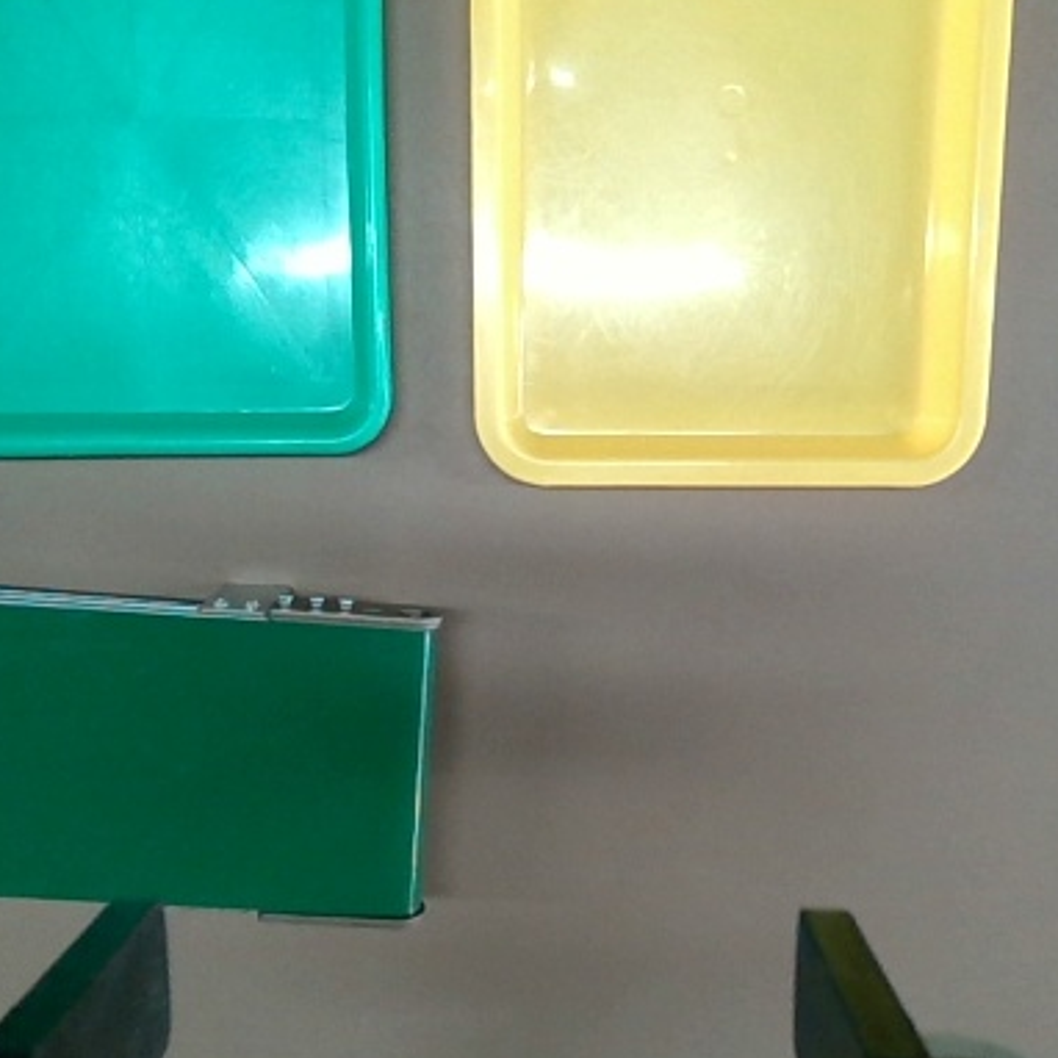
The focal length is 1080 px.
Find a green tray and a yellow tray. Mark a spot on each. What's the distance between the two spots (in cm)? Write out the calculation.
Green tray: at (123, 70), depth ≈ 53.2 cm
Yellow tray: at (738, 76), depth ≈ 54.4 cm
Gap across the image ≈ 30.9 cm
Depth gap = 54.4 − 53.2 = 1.2 cm
Total distance = √(gap across the image² + depth gap²) = √(30.9² + 1.2²) = 30.9 cm
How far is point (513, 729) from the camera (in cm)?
59.3
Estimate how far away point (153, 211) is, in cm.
54.3
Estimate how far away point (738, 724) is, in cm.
59.7
